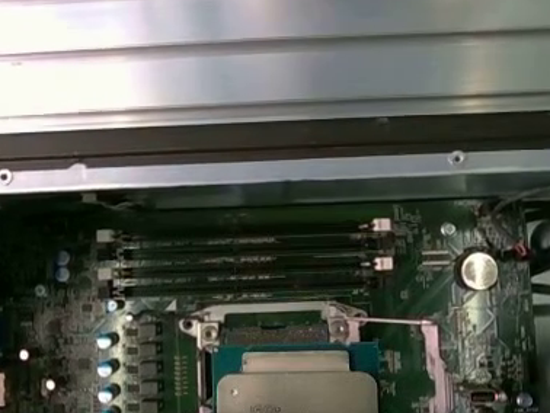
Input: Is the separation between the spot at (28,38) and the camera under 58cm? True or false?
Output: True.
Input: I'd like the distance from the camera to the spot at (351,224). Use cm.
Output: About 31.9cm from the camera.
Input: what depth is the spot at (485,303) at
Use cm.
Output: Close to 31.7cm.
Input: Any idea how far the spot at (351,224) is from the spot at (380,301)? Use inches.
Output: I'd say 1.8in.
